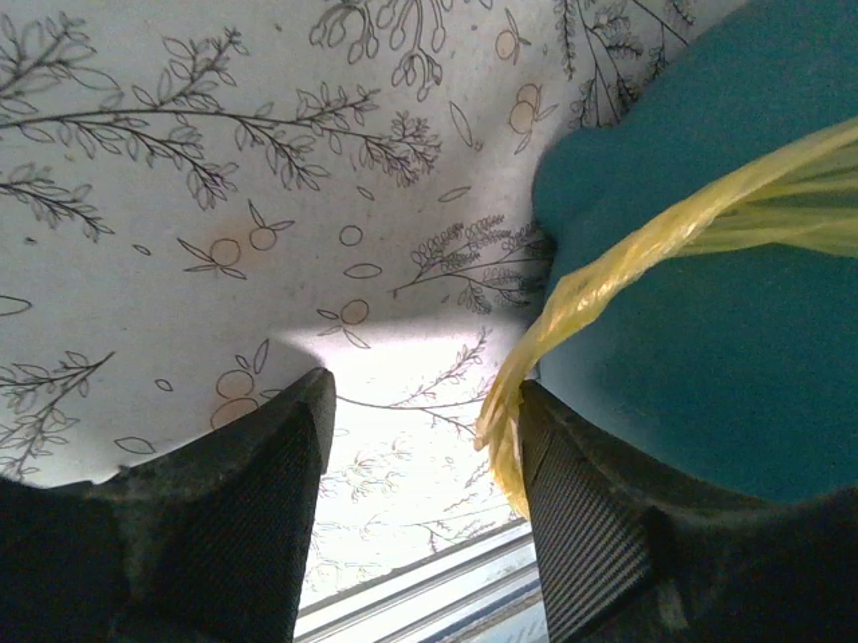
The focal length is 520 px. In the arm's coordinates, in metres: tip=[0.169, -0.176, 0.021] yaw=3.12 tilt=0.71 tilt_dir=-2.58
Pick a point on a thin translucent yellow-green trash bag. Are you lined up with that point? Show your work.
Thin translucent yellow-green trash bag: at (775, 200)
Going straight down, the gripper lands at: (387, 355)
Error right in the picture ≈ 0.051 m
Error up in the picture ≈ 0.060 m
Picture right, in the arm's axes = (cos(yaw), sin(yaw)) = (cos(3.12), sin(3.12)) = (-1.000, 0.022)
Picture up, in the arm's axes = (-sin(yaw), cos(yaw)) = (-0.022, -1.000)
Move = error right × picture right + error up × picture up = 0.051 × (-1.000, 0.022) + 0.060 × (-0.022, -1.000) = (-0.052, -0.059) m
Goal = tip + move = (0.169, -0.176) + (-0.052, -0.059) = (0.117, -0.235) m
Length of the move = √((-0.052)² + (-0.059)²) = 0.079 m
Lined up (within 0.02 m)? 0.079 ≥ 0.02, so no
